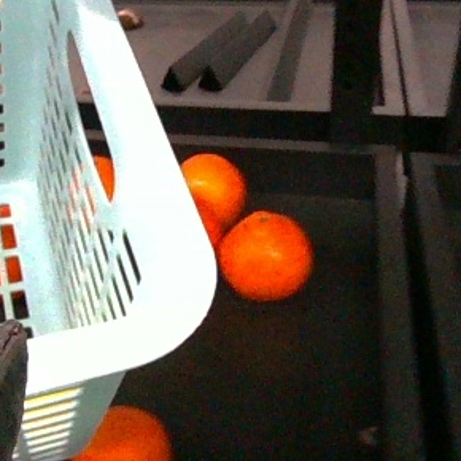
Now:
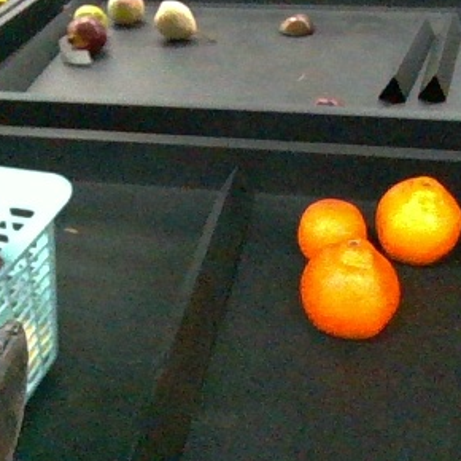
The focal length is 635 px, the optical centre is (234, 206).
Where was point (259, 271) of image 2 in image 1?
hidden
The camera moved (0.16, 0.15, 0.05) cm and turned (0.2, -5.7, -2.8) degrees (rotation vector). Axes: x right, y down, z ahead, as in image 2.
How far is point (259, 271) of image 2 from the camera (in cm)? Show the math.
Same point in image 1: hidden, so can't triangulate
Depth ≈ 72.7 cm
